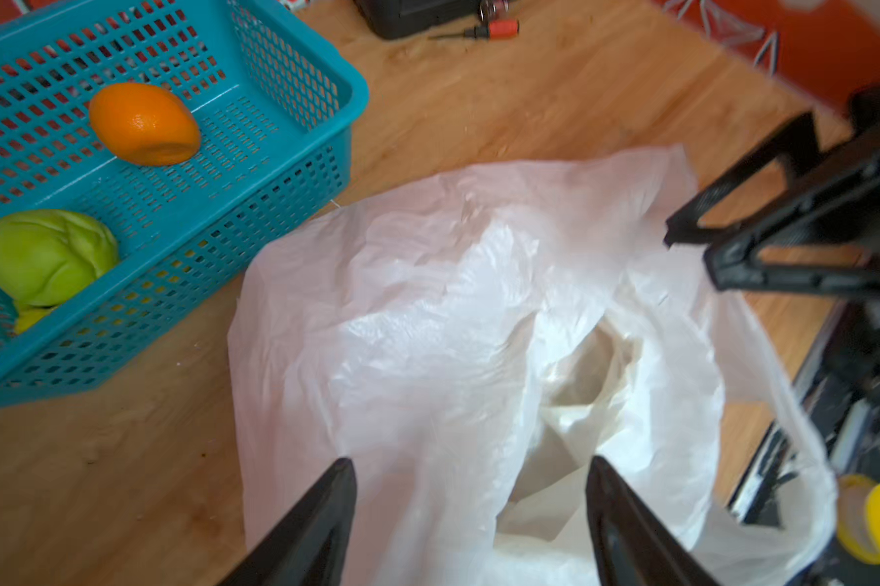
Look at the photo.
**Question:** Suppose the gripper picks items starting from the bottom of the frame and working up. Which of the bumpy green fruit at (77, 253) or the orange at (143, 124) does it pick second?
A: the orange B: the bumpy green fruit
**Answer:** A

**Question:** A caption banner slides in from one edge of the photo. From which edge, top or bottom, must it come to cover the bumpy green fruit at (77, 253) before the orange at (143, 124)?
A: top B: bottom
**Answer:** B

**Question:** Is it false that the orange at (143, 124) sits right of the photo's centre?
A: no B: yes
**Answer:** B

